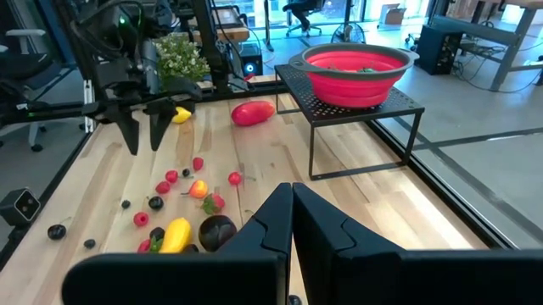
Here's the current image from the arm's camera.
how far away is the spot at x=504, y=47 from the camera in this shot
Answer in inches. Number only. 103
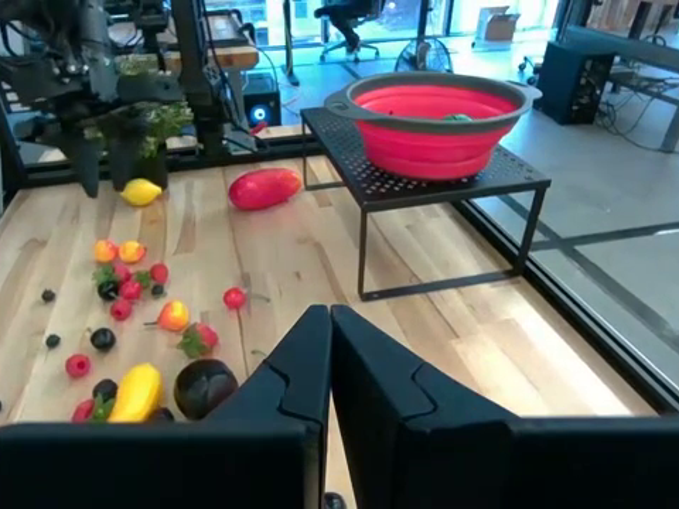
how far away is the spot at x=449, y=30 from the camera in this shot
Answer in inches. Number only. 186
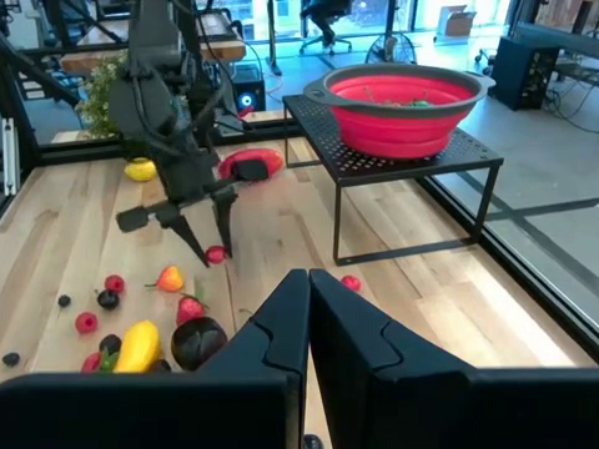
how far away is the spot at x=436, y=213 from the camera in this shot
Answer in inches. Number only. 26
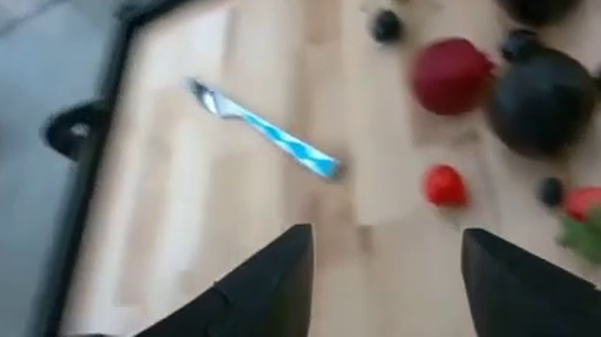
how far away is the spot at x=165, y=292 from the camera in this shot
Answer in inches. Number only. 15
